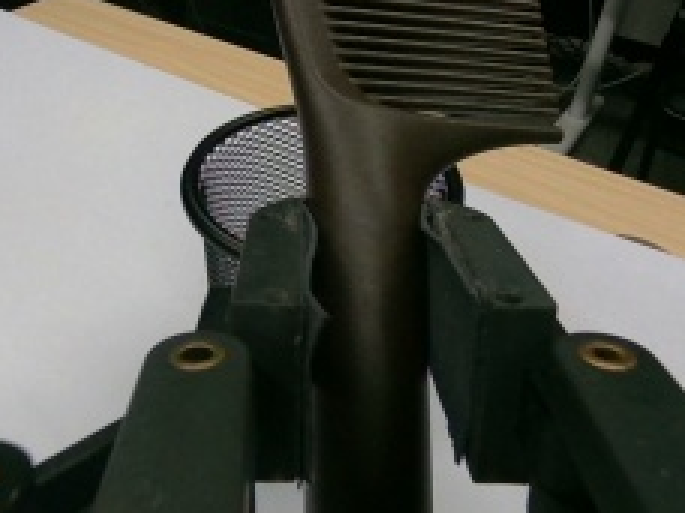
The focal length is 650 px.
**Say the depth of the spot at x=608, y=211. Answer in a sentence.**
I'd say 39.5 cm.

**Can the camera see the dark comb right now? (Y/N)**
Y.

**Say the depth of the spot at x=52, y=115. Answer in a sentence.**
Its depth is about 40.3 cm.

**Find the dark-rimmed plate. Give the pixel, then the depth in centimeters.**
I can't see the dark-rimmed plate here.

